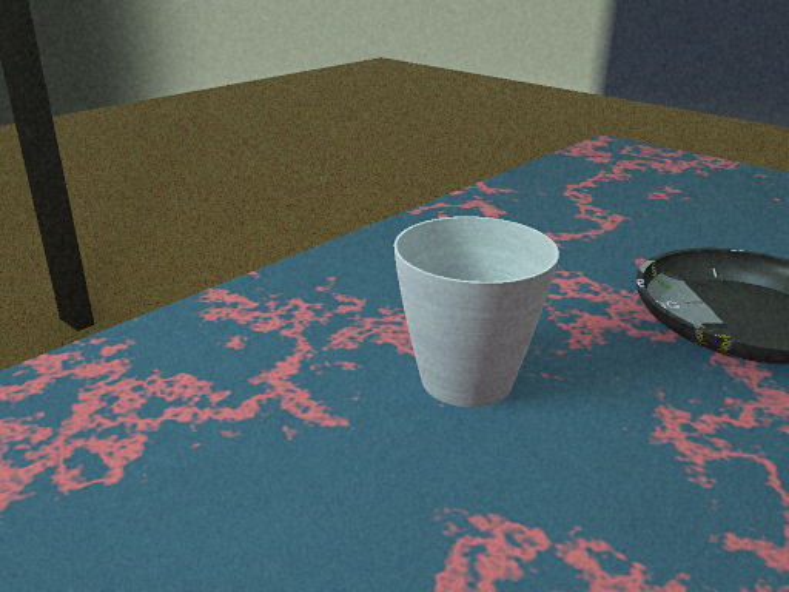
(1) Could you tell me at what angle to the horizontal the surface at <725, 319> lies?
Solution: Around 0 degrees.
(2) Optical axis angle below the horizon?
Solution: Around 28 degrees.
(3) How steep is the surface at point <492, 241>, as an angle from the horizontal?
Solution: Around 81 degrees.
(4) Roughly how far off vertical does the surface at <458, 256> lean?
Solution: Around 10 degrees.
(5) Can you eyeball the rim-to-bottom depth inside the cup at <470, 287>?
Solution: Around 3.0 inches.
